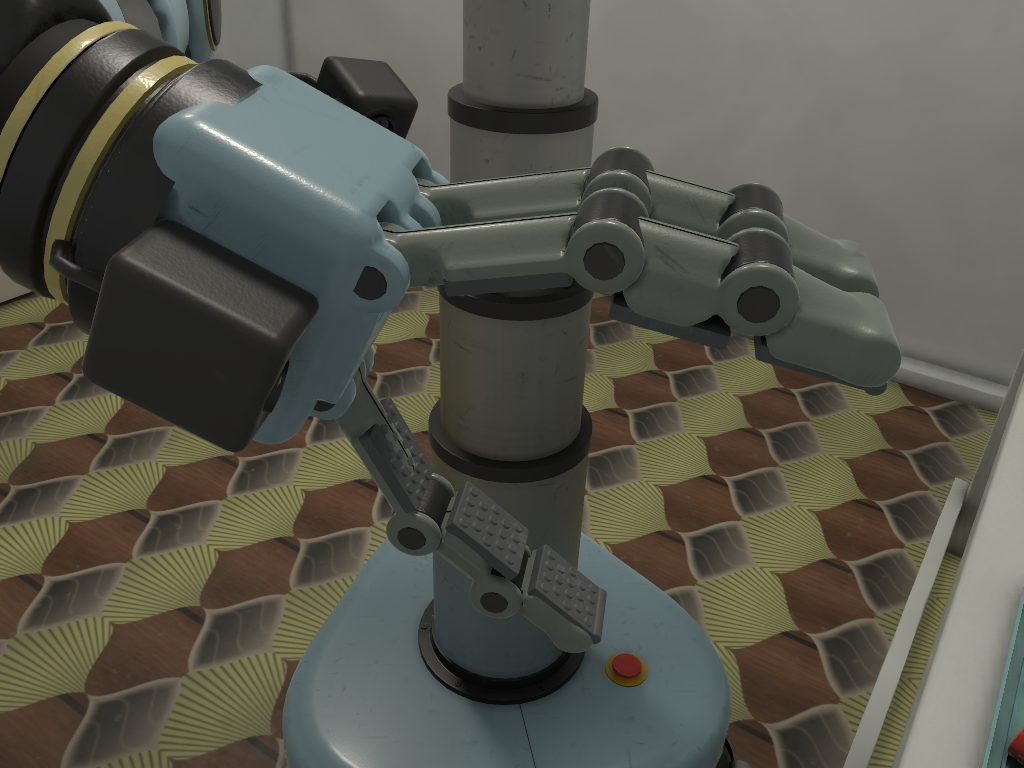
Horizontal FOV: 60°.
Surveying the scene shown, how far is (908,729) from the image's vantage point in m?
0.375

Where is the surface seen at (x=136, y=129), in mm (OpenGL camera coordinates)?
(-72, 49, -170)

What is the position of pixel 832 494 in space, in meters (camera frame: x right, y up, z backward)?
(0.621, -0.214, -1.708)

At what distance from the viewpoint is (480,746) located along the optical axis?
2.979 feet

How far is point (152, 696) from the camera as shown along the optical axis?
4.125ft

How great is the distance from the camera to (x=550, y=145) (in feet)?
2.228

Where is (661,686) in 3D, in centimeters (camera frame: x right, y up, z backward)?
(16.6, -33.7, -98.1)

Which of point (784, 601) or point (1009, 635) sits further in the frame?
point (784, 601)

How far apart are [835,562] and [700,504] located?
25.8cm

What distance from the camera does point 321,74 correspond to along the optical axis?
0.882 ft

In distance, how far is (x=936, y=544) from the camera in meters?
1.396

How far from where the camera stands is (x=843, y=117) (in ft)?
6.397

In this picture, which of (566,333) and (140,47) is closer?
(140,47)

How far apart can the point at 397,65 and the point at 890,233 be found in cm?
144.9

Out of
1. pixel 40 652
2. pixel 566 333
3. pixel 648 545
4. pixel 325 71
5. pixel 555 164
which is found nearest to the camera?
pixel 325 71

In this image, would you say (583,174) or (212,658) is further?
(212,658)

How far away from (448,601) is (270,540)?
0.706 metres

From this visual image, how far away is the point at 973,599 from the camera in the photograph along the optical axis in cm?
42.5

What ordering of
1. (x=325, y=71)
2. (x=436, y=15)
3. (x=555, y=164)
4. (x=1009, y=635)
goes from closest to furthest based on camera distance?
(x=325, y=71) < (x=1009, y=635) < (x=555, y=164) < (x=436, y=15)

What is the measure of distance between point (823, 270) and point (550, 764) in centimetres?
81.6

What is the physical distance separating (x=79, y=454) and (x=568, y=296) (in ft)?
4.451

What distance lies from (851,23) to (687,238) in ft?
6.457

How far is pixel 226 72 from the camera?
18.6 cm
